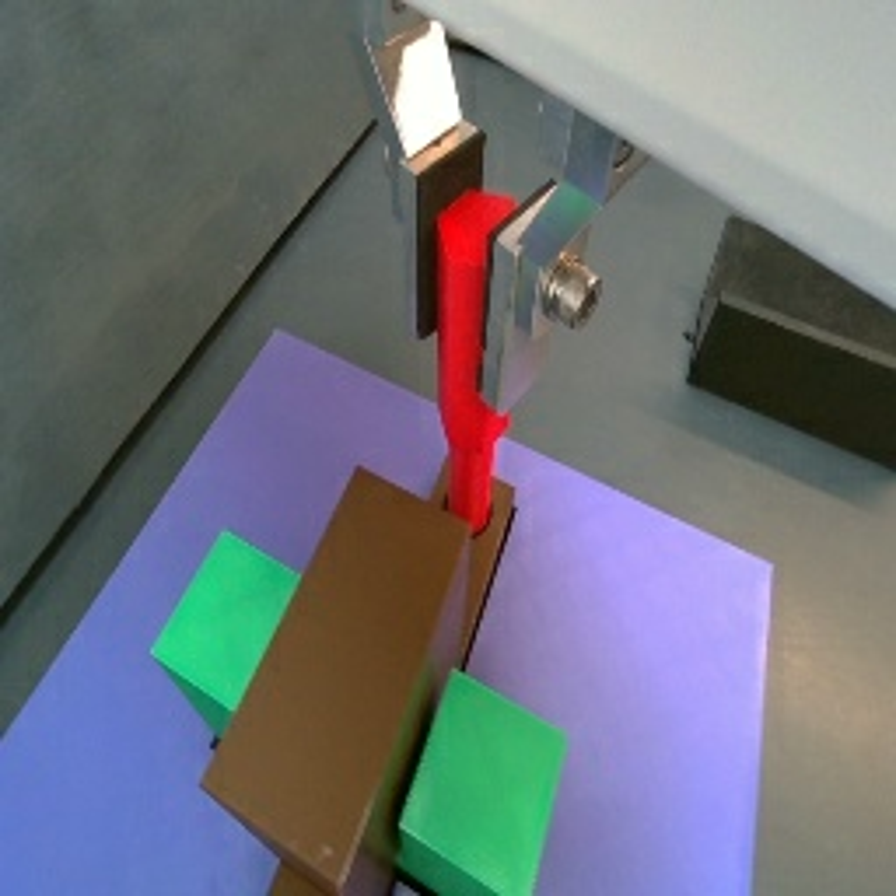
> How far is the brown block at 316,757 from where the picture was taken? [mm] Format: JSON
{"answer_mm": 101}
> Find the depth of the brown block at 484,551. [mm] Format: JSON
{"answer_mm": 204}
